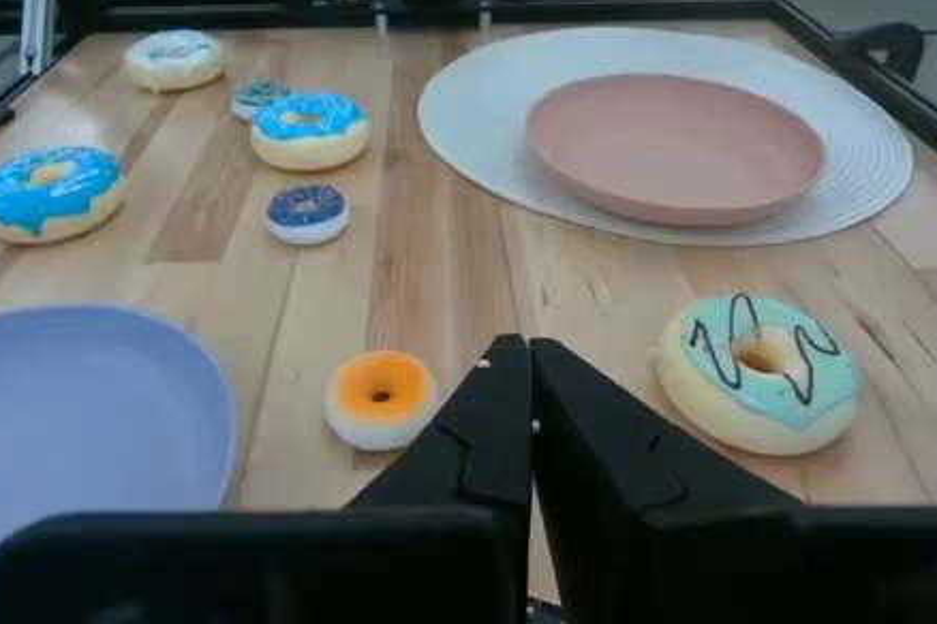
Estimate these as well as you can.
After mirroring the image left-to-right, is the blue-iced donut @ (313, 125) on the right or left side?
[1] right
[2] left
=> [1]
Gripper's trailing side when heading for the orange donut @ (383, 396), camera view: right or left?
[1] left
[2] right
=> [2]
